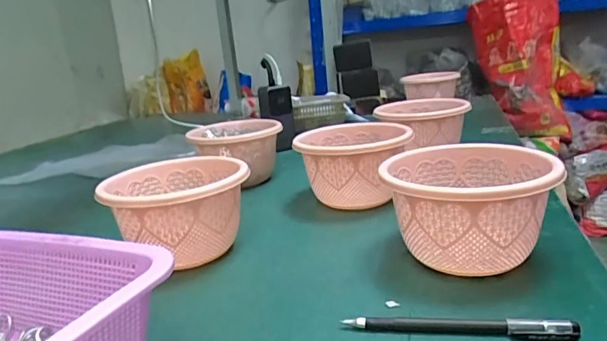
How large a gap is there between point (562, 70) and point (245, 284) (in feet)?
8.300

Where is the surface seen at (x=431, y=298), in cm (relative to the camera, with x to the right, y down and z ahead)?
(10.1, 10.1, 36.0)

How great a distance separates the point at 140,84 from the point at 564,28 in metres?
2.272

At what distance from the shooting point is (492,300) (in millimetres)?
350

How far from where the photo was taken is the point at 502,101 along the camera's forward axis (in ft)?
7.606

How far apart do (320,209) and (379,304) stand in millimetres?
219

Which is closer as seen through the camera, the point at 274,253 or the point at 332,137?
the point at 274,253

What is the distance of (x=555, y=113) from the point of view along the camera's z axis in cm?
221.4

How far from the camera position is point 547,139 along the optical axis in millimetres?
2096

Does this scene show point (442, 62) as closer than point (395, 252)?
No

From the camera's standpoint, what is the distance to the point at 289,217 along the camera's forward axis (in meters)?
0.552

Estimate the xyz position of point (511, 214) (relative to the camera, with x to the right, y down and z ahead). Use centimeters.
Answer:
(16.0, 3.4, 35.0)

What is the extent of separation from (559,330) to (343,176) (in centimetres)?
27.4

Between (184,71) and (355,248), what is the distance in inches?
78.66

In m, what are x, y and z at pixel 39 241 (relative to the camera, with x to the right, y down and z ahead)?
(-0.198, 0.054, 0.343)

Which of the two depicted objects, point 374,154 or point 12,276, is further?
point 374,154

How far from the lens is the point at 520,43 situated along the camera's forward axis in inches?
92.89

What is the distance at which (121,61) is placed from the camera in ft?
7.431

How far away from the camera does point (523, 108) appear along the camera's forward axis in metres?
2.413

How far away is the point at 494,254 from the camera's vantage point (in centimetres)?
36.4

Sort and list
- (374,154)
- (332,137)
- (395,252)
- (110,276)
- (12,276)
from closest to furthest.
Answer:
(110,276), (12,276), (395,252), (374,154), (332,137)

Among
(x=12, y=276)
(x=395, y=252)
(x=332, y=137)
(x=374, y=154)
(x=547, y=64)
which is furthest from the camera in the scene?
(x=547, y=64)

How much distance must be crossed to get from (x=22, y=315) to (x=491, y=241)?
366 mm
